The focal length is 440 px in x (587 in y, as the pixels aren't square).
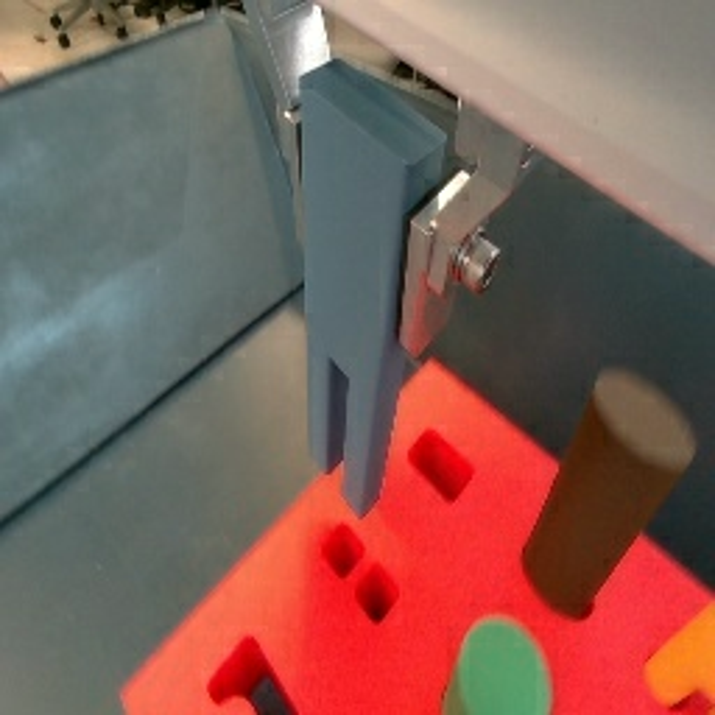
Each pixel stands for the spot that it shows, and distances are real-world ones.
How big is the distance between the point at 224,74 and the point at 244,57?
2.5cm

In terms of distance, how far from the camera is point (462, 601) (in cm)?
21.8

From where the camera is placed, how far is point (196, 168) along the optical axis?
1.259 ft

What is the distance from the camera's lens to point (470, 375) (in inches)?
13.43

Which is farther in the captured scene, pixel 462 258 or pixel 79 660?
pixel 79 660

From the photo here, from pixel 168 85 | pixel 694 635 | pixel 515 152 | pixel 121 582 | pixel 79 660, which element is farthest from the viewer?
pixel 168 85

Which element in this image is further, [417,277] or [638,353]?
[638,353]

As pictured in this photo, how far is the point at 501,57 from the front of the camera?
0.234 ft

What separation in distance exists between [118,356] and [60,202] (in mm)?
97

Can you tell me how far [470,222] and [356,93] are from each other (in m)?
0.04

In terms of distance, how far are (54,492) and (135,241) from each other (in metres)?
0.15

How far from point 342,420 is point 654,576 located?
174 millimetres

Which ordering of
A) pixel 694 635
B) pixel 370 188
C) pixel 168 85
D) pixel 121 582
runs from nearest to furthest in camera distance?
pixel 370 188, pixel 694 635, pixel 121 582, pixel 168 85

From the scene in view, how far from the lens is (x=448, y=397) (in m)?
0.29

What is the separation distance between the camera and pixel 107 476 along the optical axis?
31.8 centimetres

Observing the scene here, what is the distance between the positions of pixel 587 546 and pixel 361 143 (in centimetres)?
15.7

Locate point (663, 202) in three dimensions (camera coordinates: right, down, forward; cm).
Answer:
(4.6, -1.7, 6.3)

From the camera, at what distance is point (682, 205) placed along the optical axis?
62 millimetres

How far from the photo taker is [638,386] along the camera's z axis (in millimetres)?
159

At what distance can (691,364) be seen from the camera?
0.783 ft

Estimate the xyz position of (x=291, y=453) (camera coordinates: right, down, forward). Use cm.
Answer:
(-4.3, 5.4, 32.6)

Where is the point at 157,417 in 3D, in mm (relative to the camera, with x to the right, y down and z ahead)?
(-152, 36, 345)

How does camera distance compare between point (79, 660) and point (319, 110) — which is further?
point (79, 660)
